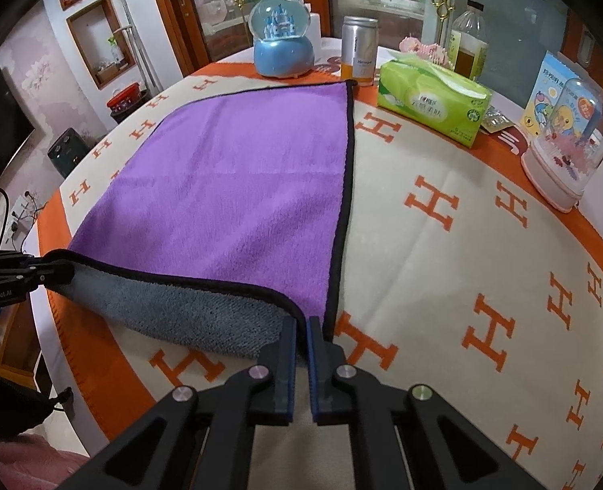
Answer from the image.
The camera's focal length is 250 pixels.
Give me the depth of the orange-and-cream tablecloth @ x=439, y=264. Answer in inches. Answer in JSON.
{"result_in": 6.5}
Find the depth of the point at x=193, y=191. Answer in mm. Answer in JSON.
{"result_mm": 217}
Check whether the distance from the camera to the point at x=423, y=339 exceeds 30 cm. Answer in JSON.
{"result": false}
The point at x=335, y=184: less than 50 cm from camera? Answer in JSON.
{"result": true}
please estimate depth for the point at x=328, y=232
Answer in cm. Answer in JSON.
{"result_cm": 18.2}
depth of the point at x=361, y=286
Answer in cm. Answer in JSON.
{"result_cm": 16.3}
